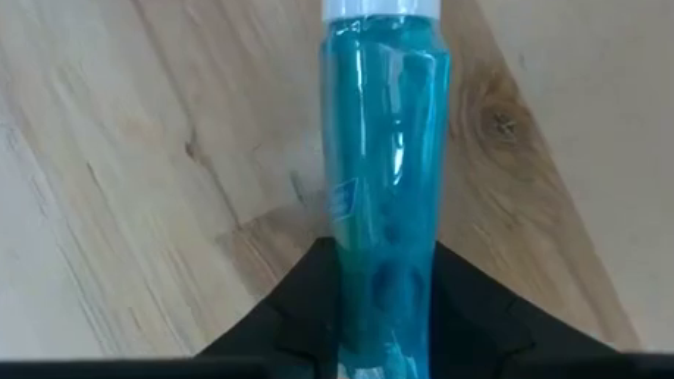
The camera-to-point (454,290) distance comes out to seventy-eight millimetres.
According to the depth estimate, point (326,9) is eighty-seven millimetres from the camera.
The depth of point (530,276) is one hundred ten millimetres.
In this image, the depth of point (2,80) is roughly one hundred thirty millimetres.
